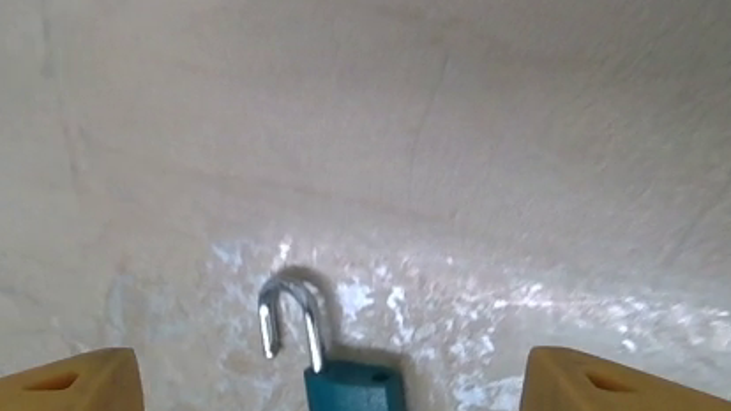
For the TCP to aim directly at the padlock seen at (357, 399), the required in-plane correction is 6 millimetres to the right and 62 millimetres down.
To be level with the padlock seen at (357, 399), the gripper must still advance 53 millimetres.
